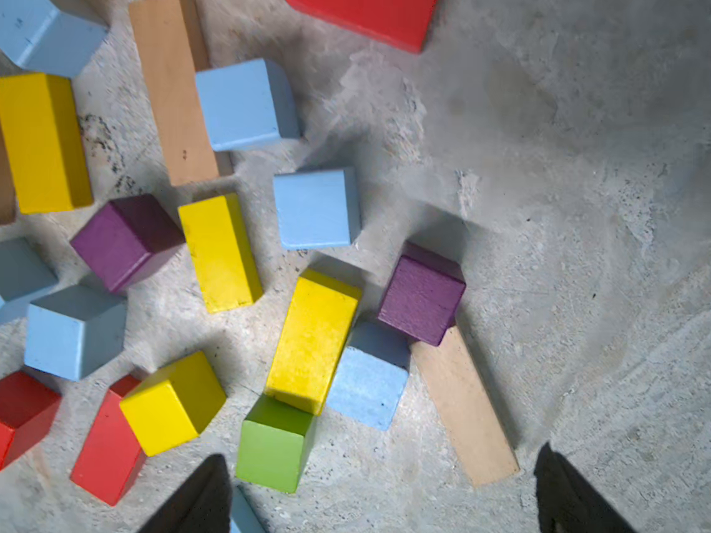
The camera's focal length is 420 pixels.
If my eyes are on the blue block seen at 32,14 and I'm where the camera is, should I glance right or left to spot the purple cube seen at 423,293? Return JSON.
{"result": "right"}
If the gripper's shell got scuffed by the yellow brick seen at 36,108, which side, right or left in the camera's view, would the scuff least likely be on? Return JSON.
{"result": "right"}
To avoid crossing, the arm entering from the image's left edge should take which object, the blue block seen at 32,14 or the purple cube seen at 423,293? Return JSON.
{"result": "the blue block"}
A card covers exactly one half of the image, right or left. Which half must it be if the yellow brick seen at 36,108 is hidden? Return JSON.
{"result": "left"}
A caption banner slides in from one edge of the photo. From which edge, bottom or top, must it come to cover the yellow brick seen at 36,108 before the purple cube seen at 423,293? Return JSON.
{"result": "top"}
